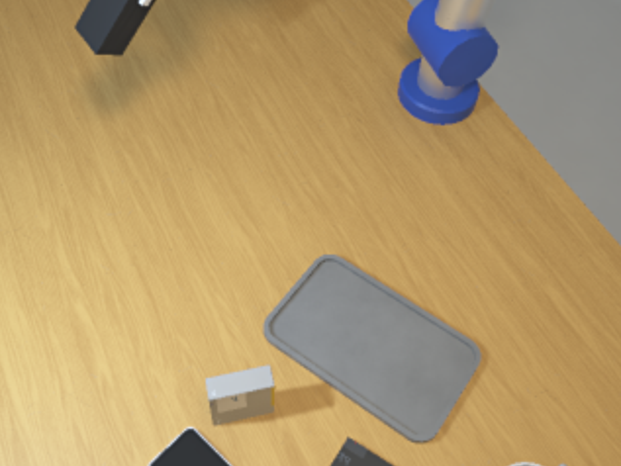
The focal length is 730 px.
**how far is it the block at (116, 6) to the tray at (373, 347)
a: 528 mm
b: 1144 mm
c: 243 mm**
a

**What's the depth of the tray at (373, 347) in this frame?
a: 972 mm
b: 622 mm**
a

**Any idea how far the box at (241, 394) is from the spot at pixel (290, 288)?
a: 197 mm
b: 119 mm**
a

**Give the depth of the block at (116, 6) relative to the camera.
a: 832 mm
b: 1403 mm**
a

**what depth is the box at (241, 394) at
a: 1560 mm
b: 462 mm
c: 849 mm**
c

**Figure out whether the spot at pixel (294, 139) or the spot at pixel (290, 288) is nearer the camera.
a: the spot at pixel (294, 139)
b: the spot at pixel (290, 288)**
b

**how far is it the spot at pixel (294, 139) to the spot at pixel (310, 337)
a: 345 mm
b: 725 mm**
a

